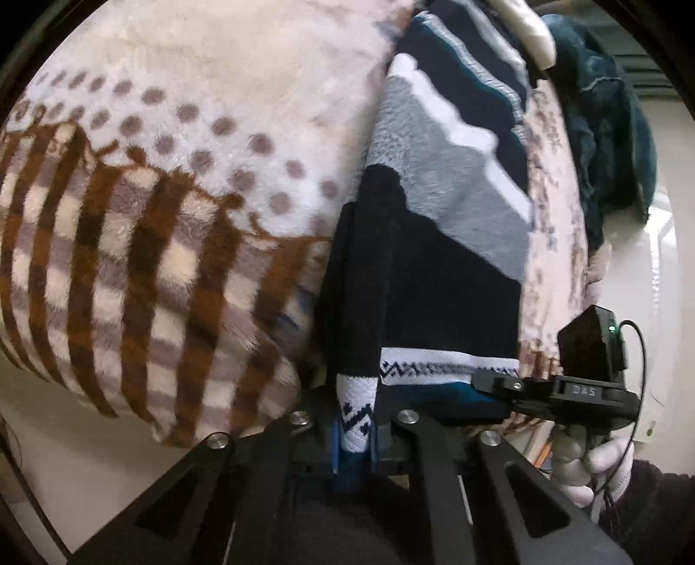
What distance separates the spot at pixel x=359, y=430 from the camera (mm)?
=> 78 millimetres
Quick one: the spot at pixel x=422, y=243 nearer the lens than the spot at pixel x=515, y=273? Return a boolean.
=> true
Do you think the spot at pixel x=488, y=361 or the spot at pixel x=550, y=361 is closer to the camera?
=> the spot at pixel x=488, y=361
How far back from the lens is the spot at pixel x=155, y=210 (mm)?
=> 82 millimetres
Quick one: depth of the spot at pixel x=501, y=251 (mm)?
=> 191 millimetres
